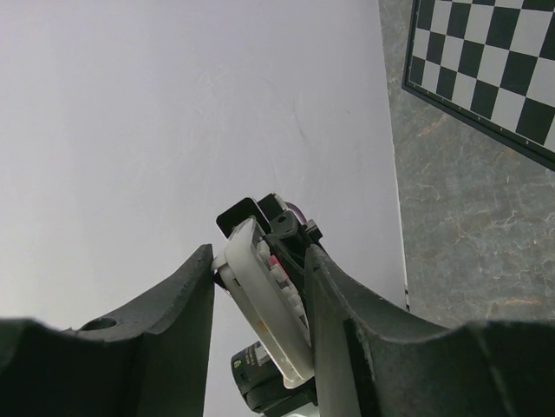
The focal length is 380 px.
Q1. More than 0.2 meters between the camera and the point at (260, 272)? Answer yes or no.
A1. no

Q2. Tell me how far it is between the point at (260, 272) and the point at (56, 23). Use m. Digits only.
A2. 0.719

Q3. Now determine: the point at (11, 96) or the point at (548, 175), which is farther from the camera?
A3. point at (11, 96)

Q4. Does the point at (238, 382) appear closer to the camera than the point at (134, 205) in this picture? Answer yes or no.
A4. yes

Q5. How far is the point at (279, 105) away from the point at (11, 96) (m)? Digits only.
A5. 0.472

Q6. At what distance from the camera does the point at (56, 23) appear (m)? Digits only.
A6. 0.634

Q7. 1 meter: is the point at (279, 105) farther than that from the camera? Answer yes or no.
A7. no

Q8. Measure how far the point at (548, 175) and the point at (238, 382) are from each other. Use m. Digits only.
A8. 0.354

